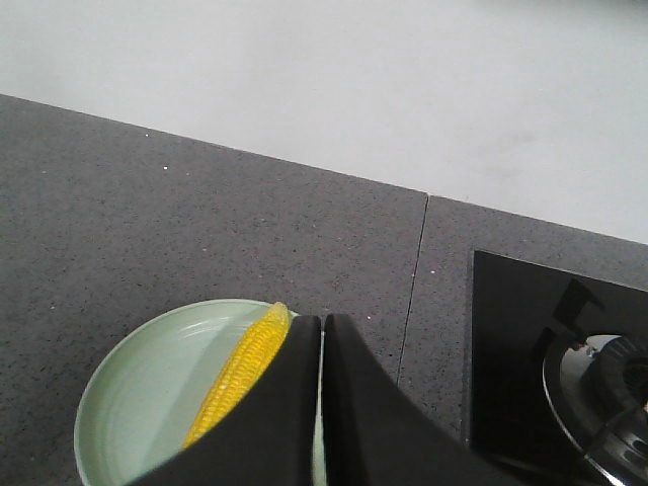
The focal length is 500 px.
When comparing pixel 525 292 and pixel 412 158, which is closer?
pixel 525 292

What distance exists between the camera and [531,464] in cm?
37.4

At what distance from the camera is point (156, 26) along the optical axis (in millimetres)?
617

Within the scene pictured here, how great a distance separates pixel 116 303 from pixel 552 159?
19.51 inches

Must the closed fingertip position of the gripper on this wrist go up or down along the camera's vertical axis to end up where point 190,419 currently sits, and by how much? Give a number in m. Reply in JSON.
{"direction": "down", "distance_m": 0.109}

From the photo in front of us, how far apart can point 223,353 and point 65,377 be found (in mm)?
120

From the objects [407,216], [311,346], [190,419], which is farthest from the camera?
[407,216]

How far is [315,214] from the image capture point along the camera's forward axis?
0.595 metres

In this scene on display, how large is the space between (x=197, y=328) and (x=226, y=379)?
87 millimetres

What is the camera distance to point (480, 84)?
21.99 inches

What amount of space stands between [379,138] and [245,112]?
179mm

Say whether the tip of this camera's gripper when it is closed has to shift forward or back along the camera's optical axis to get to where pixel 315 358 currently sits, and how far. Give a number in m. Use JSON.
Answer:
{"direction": "back", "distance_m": 0.026}

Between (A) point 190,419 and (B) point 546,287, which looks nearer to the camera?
(A) point 190,419

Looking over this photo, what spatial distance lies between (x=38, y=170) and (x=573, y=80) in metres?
0.615

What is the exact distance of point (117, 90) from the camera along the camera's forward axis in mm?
688

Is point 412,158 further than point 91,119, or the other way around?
point 91,119

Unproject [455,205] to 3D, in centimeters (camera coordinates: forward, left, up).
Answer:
(63.8, -16.4, 3.0)

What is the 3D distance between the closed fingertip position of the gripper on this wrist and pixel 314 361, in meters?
0.028

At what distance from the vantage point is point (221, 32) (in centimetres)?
60.1

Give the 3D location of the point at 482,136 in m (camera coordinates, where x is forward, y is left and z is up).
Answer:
(0.594, -0.184, 0.110)

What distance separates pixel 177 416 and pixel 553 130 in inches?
19.08

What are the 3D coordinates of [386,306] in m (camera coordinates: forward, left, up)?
(0.490, -0.059, -0.076)

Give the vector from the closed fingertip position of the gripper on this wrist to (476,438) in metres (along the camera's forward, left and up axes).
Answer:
(0.265, -0.114, -0.131)

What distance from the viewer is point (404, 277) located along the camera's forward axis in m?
0.525

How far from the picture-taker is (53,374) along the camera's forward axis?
38.9 cm

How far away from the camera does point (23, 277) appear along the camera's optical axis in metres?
0.465

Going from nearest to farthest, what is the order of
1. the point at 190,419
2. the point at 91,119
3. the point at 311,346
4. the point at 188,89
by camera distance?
1. the point at 311,346
2. the point at 190,419
3. the point at 188,89
4. the point at 91,119
